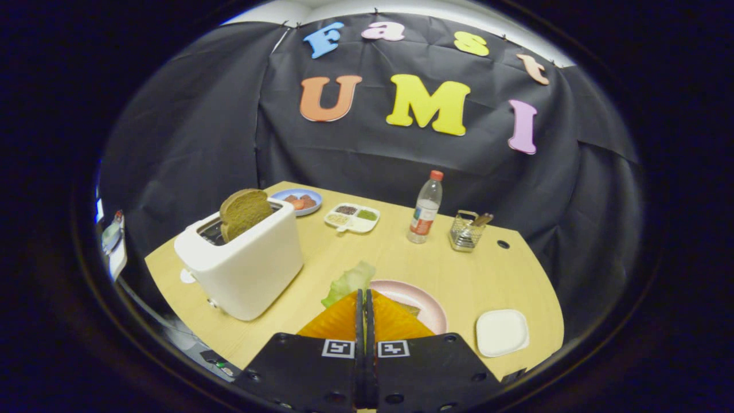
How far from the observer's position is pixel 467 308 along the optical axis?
28.9 centimetres

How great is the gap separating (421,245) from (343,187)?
1.761 ft

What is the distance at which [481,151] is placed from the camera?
693mm

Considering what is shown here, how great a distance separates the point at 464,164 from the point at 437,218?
31.6cm

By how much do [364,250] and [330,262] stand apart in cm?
10.2

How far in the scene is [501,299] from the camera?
301mm

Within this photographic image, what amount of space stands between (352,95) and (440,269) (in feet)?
2.90

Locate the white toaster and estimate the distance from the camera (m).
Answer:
[243, 261], 0.183 m

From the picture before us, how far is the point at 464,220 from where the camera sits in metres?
0.51

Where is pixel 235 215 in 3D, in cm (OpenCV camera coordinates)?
(-19.2, 0.9, 20.8)

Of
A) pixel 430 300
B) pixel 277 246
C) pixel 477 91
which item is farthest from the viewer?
pixel 477 91

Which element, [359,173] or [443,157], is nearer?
[443,157]

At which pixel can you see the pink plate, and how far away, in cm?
[427,301], 28.5 cm

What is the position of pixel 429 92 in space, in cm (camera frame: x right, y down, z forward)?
(25.9, -61.0, 63.6)

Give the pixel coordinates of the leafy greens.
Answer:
[349,281]

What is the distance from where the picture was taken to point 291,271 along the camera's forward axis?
306mm

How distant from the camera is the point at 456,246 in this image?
19.78 inches

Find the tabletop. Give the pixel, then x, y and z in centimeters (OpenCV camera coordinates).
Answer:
(459, 264), at (23.4, 16.6, 44.1)

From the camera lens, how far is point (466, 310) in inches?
11.21

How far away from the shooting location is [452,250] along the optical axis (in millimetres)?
503

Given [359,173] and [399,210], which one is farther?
[359,173]
